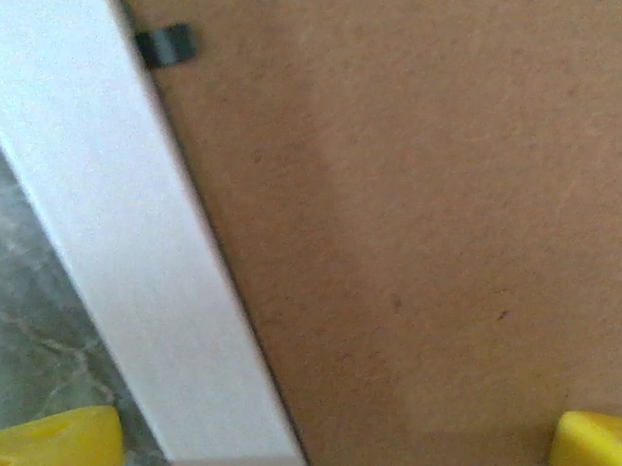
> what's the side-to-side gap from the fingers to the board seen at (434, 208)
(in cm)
1.5 centimetres to the right
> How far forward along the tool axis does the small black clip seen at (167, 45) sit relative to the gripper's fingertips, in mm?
9 millimetres
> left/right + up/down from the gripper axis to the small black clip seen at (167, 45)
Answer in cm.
2.7 centimetres to the left, 6.9 centimetres up
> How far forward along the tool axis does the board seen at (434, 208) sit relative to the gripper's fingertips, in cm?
0.7 centimetres
